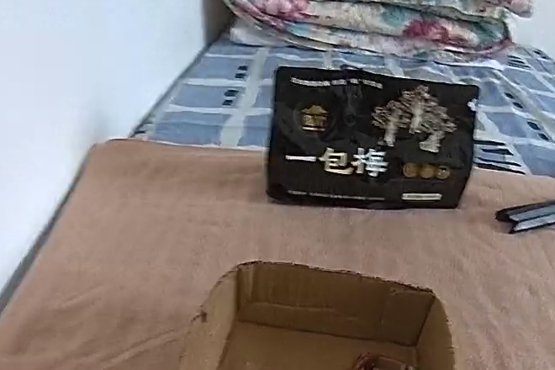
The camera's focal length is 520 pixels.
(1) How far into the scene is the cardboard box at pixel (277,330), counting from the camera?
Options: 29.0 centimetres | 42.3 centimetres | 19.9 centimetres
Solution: 42.3 centimetres
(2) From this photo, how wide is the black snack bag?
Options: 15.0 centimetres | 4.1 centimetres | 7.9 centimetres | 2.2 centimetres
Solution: 15.0 centimetres
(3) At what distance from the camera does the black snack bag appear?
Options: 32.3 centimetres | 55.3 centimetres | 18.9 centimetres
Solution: 55.3 centimetres
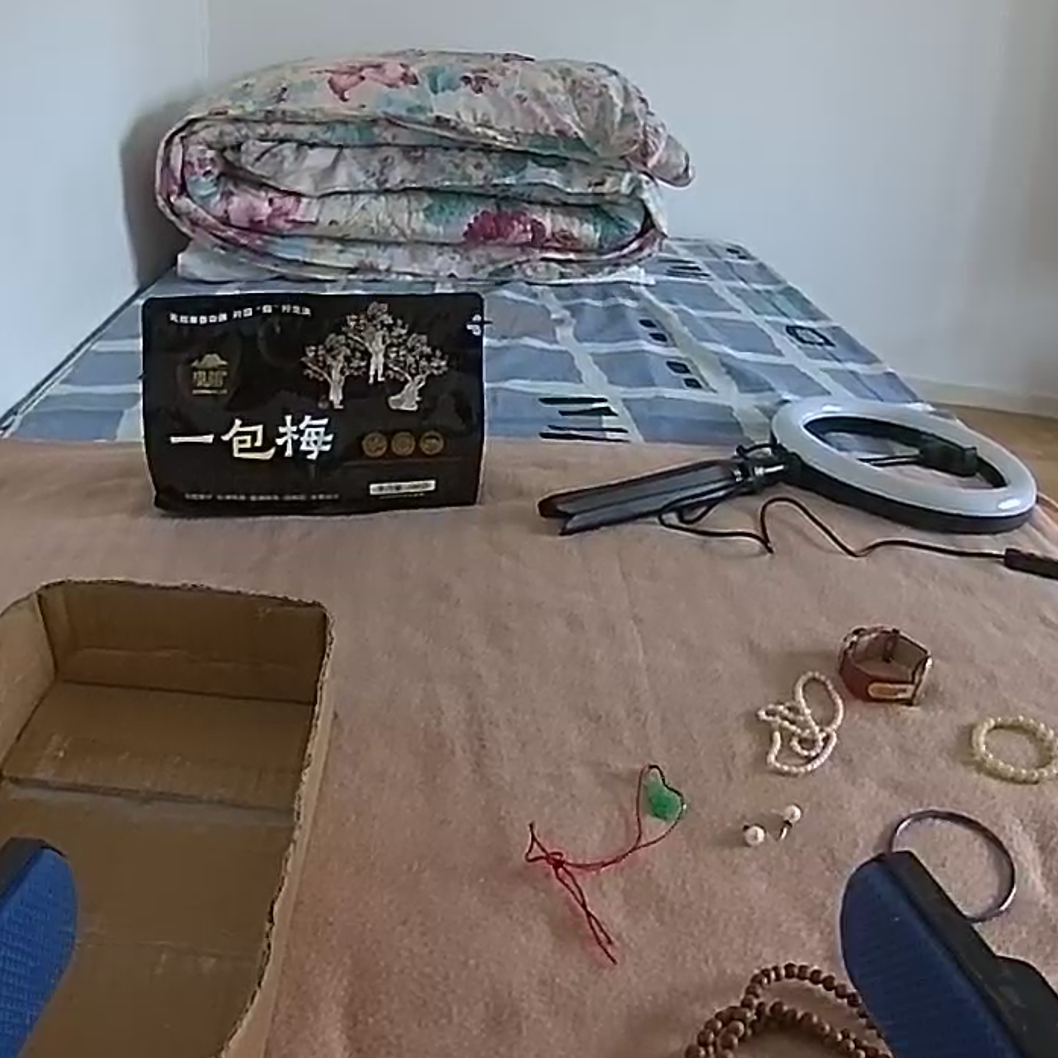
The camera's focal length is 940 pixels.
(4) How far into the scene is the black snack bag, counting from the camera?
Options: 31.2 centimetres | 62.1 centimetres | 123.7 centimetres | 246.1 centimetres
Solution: 62.1 centimetres
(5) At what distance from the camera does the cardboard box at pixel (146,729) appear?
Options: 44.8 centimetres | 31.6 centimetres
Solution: 44.8 centimetres
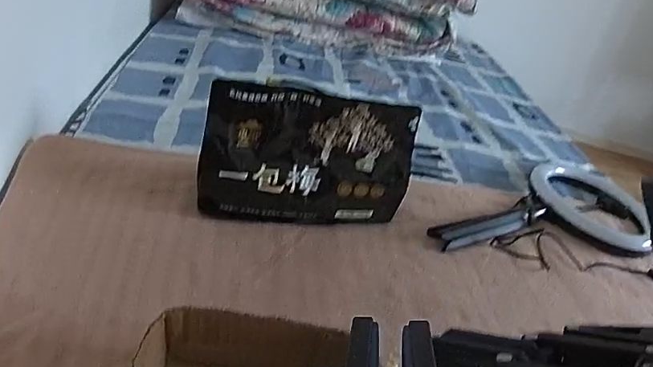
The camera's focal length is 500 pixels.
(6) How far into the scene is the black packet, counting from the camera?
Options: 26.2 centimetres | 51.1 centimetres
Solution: 51.1 centimetres
